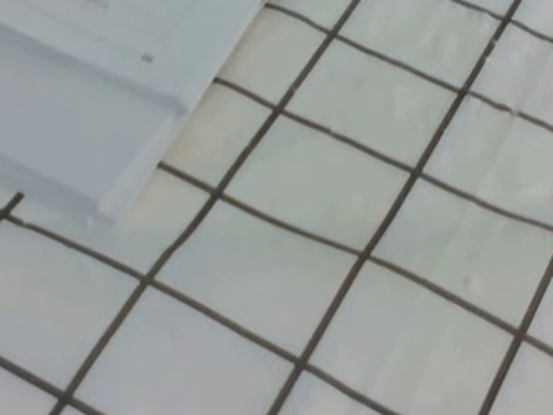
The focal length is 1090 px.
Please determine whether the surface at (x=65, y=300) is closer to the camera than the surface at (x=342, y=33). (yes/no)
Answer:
yes
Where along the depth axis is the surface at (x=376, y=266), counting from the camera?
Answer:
I'd estimate 12.4 inches.
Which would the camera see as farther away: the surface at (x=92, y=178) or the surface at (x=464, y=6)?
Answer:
The farther one is the surface at (x=464, y=6).
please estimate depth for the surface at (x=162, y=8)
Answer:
I'd say 13.9 inches.
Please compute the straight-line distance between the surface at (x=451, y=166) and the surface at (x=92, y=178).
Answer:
Around 4.4 inches, point to point.
